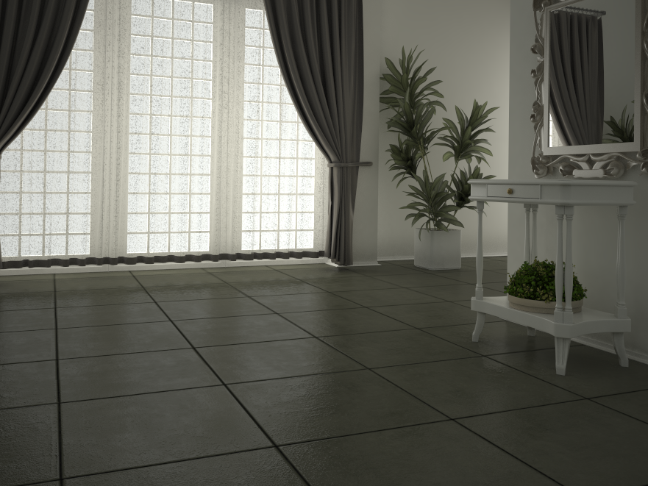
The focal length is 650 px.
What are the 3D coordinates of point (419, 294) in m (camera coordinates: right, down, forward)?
(0.67, 0.36, 4.61)

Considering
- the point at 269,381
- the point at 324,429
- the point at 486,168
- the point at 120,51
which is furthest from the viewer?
the point at 486,168

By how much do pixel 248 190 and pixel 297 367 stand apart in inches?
117

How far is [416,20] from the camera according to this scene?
21.2ft

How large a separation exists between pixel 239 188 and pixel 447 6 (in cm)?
301

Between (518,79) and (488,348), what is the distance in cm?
154

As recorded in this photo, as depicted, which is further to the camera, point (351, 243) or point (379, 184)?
point (379, 184)

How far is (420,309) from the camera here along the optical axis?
4.08m

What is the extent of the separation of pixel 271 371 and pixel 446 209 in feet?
11.1

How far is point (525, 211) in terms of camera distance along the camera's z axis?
11.0ft

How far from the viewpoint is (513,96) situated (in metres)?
3.68

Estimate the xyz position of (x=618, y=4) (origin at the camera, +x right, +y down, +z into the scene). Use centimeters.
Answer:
(136, -109, 288)

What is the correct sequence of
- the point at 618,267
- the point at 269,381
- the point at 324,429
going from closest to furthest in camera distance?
1. the point at 324,429
2. the point at 269,381
3. the point at 618,267

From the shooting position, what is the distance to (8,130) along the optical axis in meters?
4.58

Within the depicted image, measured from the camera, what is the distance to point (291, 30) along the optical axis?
5437 millimetres

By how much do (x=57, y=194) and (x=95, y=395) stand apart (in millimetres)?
3052

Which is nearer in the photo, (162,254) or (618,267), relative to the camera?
(618,267)

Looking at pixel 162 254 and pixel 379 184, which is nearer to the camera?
pixel 162 254

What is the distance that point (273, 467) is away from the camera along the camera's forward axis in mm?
1849

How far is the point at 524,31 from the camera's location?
3.57m

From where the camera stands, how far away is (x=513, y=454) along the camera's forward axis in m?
1.95

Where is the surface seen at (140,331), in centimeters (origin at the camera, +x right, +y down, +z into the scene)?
(-94, 45, 340)

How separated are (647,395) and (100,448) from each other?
1.94m
